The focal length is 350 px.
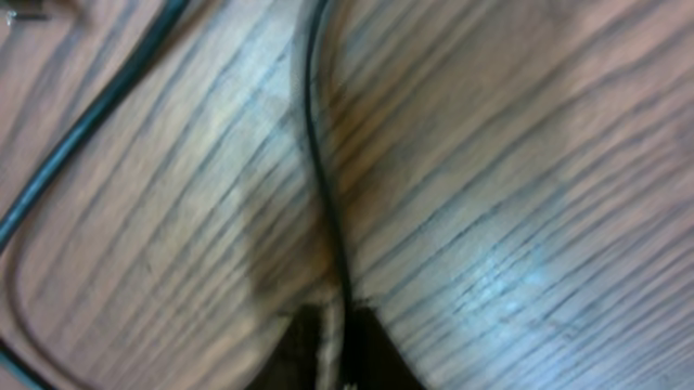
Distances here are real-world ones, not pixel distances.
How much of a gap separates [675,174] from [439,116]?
6.9cm

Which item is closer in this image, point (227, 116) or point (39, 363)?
point (227, 116)

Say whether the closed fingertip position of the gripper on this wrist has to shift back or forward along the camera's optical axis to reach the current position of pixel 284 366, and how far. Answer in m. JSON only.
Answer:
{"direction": "back", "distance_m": 0.034}

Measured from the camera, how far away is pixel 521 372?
0.390ft

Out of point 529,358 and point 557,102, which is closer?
point 557,102

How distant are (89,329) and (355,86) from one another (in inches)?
4.87

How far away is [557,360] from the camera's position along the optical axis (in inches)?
4.60

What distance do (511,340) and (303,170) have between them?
0.088m

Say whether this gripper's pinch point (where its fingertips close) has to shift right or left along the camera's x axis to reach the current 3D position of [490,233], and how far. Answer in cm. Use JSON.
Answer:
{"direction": "right", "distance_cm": 4.4}

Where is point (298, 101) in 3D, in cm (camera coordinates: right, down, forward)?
(-1.2, -2.6, 9.7)

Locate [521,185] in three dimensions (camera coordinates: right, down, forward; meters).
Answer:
(0.051, -0.002, 0.101)

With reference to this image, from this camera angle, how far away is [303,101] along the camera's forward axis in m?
0.097

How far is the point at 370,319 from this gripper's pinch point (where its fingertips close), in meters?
0.017

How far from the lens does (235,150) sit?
0.102 metres

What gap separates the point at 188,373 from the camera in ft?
0.413

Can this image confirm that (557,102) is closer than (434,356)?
Yes

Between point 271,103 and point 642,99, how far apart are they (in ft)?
0.328

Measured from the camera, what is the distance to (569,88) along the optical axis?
0.305 feet

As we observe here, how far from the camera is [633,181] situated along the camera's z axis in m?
0.099

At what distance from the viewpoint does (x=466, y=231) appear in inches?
4.16

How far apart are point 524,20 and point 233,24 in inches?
2.97

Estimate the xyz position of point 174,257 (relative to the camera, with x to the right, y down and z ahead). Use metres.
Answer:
(-0.055, 0.021, 0.113)

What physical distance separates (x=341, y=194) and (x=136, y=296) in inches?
3.09

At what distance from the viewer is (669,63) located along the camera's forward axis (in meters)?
0.090

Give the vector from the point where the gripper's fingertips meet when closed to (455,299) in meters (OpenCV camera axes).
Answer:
(0.036, -0.001, 0.017)
